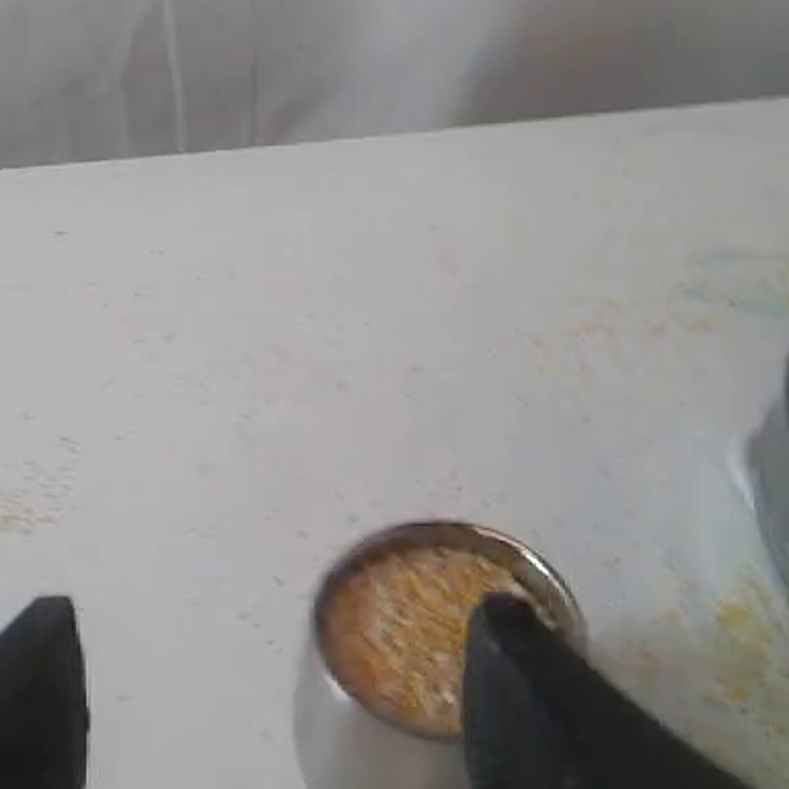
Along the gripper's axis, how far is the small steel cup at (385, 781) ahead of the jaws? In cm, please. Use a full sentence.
The approach-axis offset between the TCP and the small steel cup at (385, 781) is 10.2cm.
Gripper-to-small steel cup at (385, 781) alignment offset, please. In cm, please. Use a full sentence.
The lateral and vertical move bringing the gripper in line with the small steel cup at (385, 781) is 2.9cm right and 10.6cm down.
